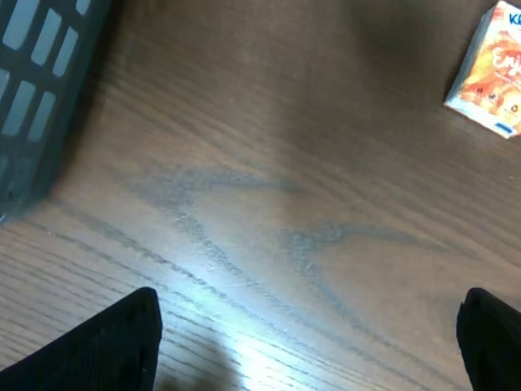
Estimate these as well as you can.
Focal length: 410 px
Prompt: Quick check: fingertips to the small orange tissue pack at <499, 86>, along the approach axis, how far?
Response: 6.9 inches.

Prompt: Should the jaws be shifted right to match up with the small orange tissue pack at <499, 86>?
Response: Yes

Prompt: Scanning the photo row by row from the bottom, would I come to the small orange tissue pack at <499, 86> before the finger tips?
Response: No.

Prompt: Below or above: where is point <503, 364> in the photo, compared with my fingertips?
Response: Below.

